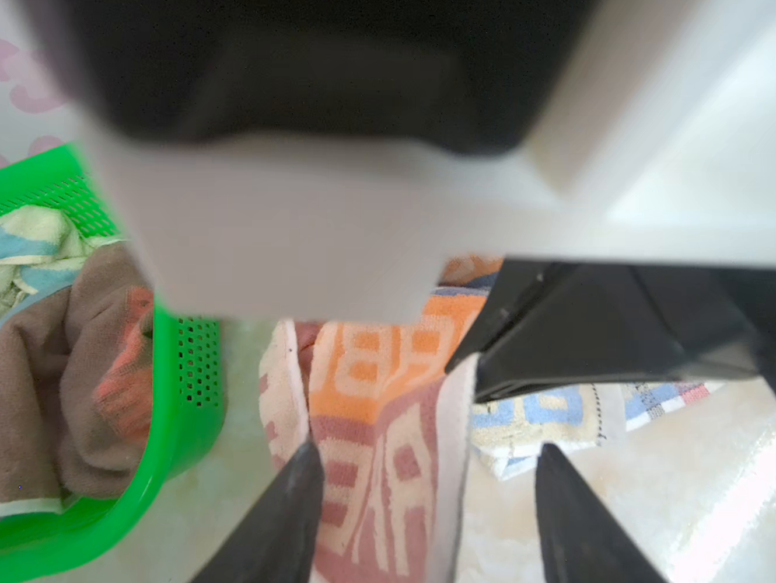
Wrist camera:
Operator: In a per-half count of items, which half's total, right or left, does the towel at (x=44, y=427) not add to?
Robot: right
Operator: Which side of the towel at (x=44, y=427) do I nudge, left or right, so it ends up farther from the middle of the image?
Robot: right
Operator: Would you be wrong to say the green basket at (x=36, y=544) is in neither the centre nor the right of the picture?
Robot: no
